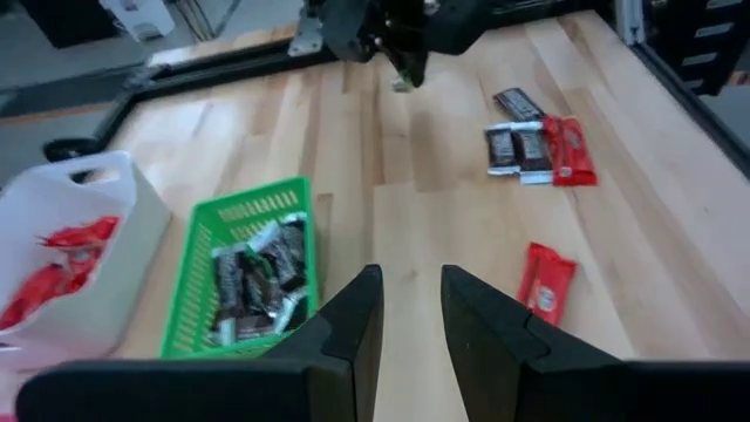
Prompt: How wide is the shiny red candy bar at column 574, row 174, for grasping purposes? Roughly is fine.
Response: 3 cm

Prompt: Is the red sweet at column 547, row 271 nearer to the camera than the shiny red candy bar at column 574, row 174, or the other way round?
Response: the red sweet

